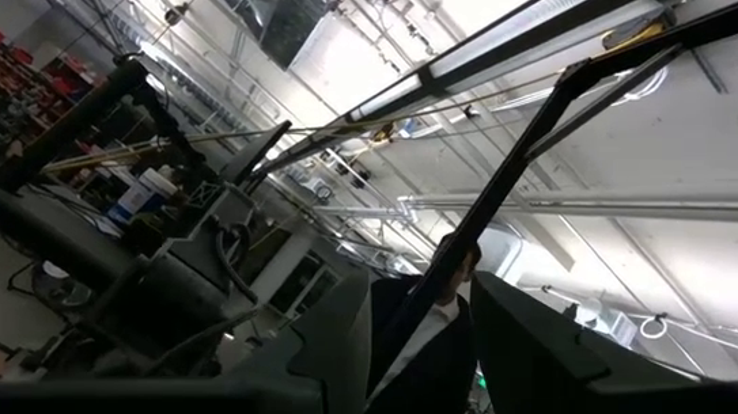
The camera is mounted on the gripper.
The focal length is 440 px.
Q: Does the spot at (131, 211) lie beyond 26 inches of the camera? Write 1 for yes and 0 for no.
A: 1
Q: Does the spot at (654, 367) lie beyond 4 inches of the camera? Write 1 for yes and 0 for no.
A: 0
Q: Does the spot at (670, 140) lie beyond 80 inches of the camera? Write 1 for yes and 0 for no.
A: 1
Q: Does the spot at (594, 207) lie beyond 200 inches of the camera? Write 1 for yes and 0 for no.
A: 0
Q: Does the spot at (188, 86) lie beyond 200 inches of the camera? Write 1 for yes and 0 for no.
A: 1
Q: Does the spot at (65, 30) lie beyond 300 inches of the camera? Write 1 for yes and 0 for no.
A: 0
